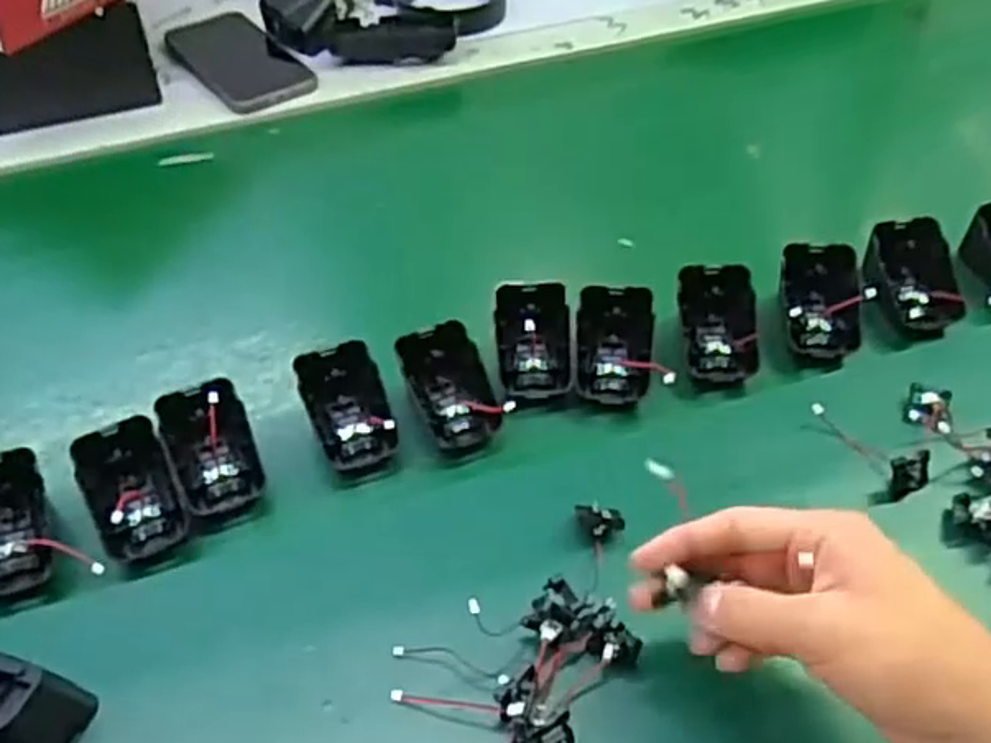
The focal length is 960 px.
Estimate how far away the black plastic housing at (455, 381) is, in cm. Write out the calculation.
Edge pixels: (425, 329), (478, 452)
Real size ≈ 7.4 cm
Size in pixels = sqrt((478 - 425)^2 + (452 - 329)^2) = 134 px
Distance from the camera = focal length * real size / size in pixels = 960 * 7.4 / 134 = 53.0 cm
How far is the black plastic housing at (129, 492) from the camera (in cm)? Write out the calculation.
Edge pixels: (105, 427), (158, 563)
Real size ≈ 7.5 cm
Size in pixels = sqrt((158 - 105)^2 + (563 - 427)^2) = 146 px
Distance from the camera = focal length * real size / size in pixels = 960 * 7.5 / 146 = 49.3 cm
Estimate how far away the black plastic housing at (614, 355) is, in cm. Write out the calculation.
Edge pixels: (616, 286), (612, 409)
Real size ≈ 7.1 cm
Size in pixels = sqrt((616 - 612)^2 + (409 - 286)^2) = 123 px
Distance from the camera = focal length * real size / size in pixels = 960 * 7.1 / 123 = 55.4 cm
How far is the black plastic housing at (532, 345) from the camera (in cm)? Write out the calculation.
Edge pixels: (530, 283), (534, 407)
Real size ≈ 7.2 cm
Size in pixels = sqrt((534 - 530)^2 + (407 - 283)^2) = 124 px
Distance from the camera = focal length * real size / size in pixels = 960 * 7.2 / 124 = 55.7 cm
